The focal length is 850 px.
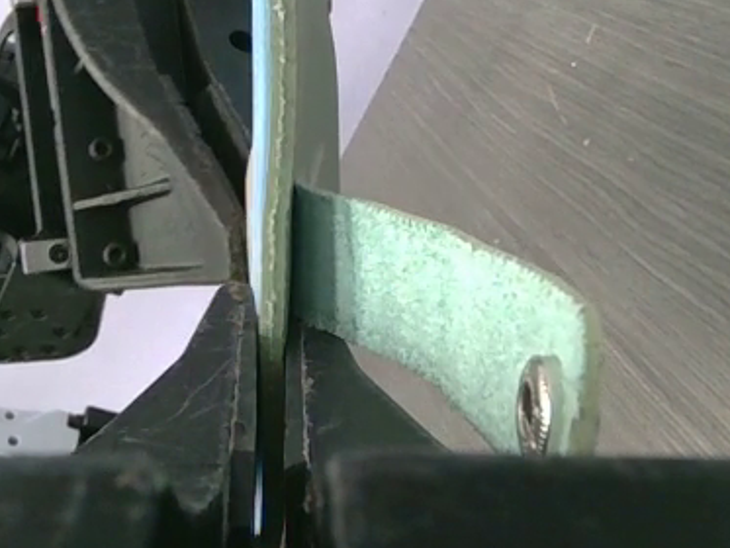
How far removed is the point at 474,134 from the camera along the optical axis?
517mm

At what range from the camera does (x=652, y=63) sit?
15.45 inches

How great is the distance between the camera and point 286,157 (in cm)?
11.8

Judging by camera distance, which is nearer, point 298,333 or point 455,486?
point 455,486

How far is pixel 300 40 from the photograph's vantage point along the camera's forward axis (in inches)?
4.67

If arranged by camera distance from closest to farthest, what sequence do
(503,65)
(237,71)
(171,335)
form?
(237,71) → (503,65) → (171,335)

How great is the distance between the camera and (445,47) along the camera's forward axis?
0.589 m

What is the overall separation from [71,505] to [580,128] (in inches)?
16.41

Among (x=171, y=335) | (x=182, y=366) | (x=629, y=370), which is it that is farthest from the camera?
(x=171, y=335)

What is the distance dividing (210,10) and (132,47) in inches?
1.03

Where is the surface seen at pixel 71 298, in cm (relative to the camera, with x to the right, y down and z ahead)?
(-12.1, 1.0, 34.1)

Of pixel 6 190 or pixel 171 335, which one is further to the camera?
pixel 171 335

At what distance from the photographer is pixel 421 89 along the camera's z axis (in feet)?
1.978

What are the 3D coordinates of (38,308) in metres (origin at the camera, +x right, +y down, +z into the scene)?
(-0.136, 0.014, 0.343)

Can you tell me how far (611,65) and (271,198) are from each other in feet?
1.126

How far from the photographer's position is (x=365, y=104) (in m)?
0.710

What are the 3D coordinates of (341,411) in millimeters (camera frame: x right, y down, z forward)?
(-3, 14, 90)

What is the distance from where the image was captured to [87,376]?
0.833 metres

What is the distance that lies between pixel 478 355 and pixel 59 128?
0.165 m

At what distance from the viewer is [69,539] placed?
0.032m

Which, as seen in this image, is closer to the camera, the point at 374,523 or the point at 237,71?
the point at 374,523

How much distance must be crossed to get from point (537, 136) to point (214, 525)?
1.416ft
